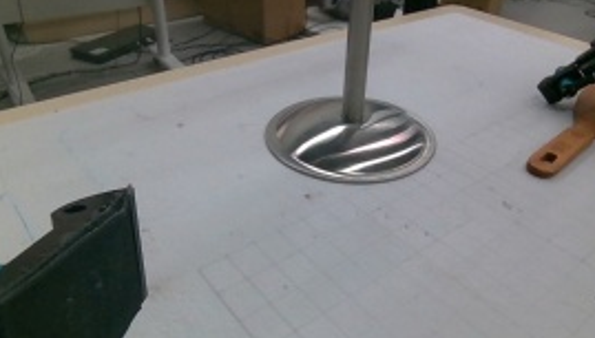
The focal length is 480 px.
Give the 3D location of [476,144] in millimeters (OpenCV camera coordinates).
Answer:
(158, -21, 415)

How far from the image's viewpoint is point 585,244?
1.014 feet

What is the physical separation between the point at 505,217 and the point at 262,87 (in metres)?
0.282

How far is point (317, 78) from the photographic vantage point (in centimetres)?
52.8

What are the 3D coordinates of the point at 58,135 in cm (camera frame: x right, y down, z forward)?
(-20.4, -2.8, 42.1)

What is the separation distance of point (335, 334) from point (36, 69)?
2216 mm

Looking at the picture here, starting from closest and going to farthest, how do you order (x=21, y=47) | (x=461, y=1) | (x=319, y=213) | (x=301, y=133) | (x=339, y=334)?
(x=339, y=334)
(x=319, y=213)
(x=301, y=133)
(x=21, y=47)
(x=461, y=1)

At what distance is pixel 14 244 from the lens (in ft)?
1.007

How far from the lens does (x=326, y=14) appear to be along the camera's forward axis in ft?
8.689

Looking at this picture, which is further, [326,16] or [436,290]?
[326,16]

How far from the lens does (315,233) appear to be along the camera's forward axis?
317 mm

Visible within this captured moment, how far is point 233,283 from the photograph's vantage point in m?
0.279

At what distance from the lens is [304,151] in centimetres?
39.2

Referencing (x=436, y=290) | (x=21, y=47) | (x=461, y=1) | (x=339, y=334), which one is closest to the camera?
(x=339, y=334)

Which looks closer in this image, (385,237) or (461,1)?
(385,237)

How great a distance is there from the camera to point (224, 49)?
2.312 m

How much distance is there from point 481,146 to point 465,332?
207mm

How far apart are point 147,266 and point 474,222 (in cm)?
21.7

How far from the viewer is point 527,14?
116.52 inches

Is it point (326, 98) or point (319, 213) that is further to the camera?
point (326, 98)

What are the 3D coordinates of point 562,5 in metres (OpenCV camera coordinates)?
(1.785, -1.100, 3.139)

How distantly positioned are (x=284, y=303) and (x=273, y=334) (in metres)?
0.021

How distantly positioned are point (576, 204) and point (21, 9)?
1.936 metres
